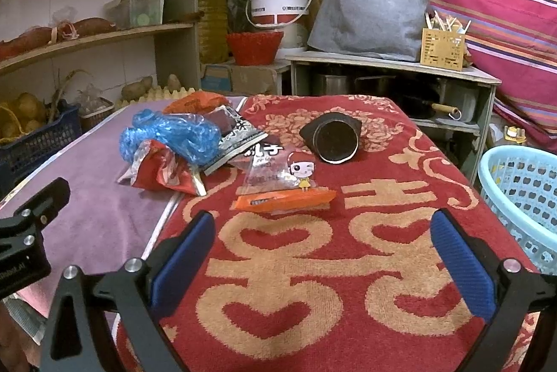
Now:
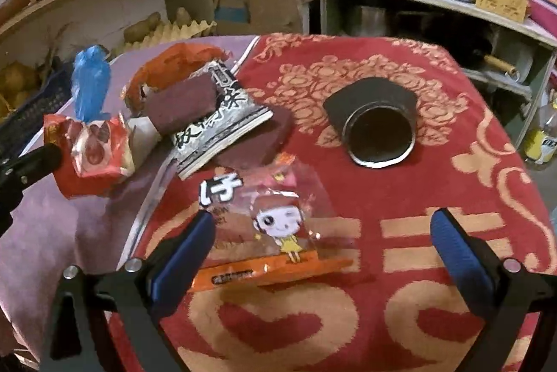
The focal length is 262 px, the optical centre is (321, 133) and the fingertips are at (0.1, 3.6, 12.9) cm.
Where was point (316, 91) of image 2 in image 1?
[294, 129]
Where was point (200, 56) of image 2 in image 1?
[212, 102]
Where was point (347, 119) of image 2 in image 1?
[315, 131]
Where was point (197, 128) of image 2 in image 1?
[218, 142]
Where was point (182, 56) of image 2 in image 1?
[197, 101]
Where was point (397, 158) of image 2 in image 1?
[349, 156]
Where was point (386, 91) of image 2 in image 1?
[338, 116]
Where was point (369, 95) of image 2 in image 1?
[327, 118]
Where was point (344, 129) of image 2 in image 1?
[313, 137]
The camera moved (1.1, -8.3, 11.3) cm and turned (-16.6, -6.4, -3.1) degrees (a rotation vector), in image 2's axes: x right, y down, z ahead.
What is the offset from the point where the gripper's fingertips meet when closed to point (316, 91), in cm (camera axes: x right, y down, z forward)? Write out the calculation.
Match in image 1: (294, 129)
Lens distortion: small
With the camera's turn undone = (294, 129) rotated by (16.6, 6.4, 3.1) degrees = (325, 50)
Shift in y = 50 − 91 = -41 px
Pixels from centre = 50 − 133 = -83 px
Depth = (focal length × move down − pixels from centre × move ahead) / shift = (262 × (-8.3) − (-83) × 11.3) / (-41) = (-2174.6 − (-937.9)) / (-41) = -1236.7 / (-41) = 30.2 cm
Right of the camera = (x − centre x) × depth / focal length = (316 − 321) × 30.2 / 262 = -0.6 cm
Down from the camera = (y − centre y) × depth / focal length = (91 − 133) × 30.2 / 262 = -4.8 cm
From the fingertips = (right, down, depth) − fingertips = (-0.6, -4.8, 30.2) − (0.1, 3.6, 12.9) = (-0.7, -8.4, 17.3) cm
Between the fingers? no
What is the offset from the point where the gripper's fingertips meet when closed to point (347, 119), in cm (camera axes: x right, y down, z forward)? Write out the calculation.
Match in image 1: (315, 131)
Lens distortion: small
With the camera's turn undone = (315, 131) rotated by (16.6, 6.4, 3.1) degrees = (347, 53)
Shift in y = 53 − 119 = -66 px
Pixels from centre = 53 − 133 = -80 px
Depth = (focal length × move down − pixels from centre × move ahead) / shift = (262 × (-8.3) − (-80) × 11.3) / (-66) = (-2174.6 − (-904)) / (-66) = -1270.6 / (-66) = 19.3 cm
Right of the camera = (x − centre x) × depth / focal length = (347 − 321) × 19.3 / 262 = 1.9 cm
Down from the camera = (y − centre y) × depth / focal length = (119 − 133) × 19.3 / 262 = -1.0 cm
From the fingertips = (right, down, depth) − fingertips = (1.9, -1.0, 19.3) − (0.1, 3.6, 12.9) = (1.8, -4.6, 6.4) cm
Between the fingers? no
